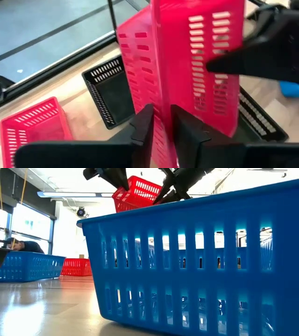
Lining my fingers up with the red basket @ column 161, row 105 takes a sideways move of 0.3 cm to the left.
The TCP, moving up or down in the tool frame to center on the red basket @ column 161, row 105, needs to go 1.4 cm up.
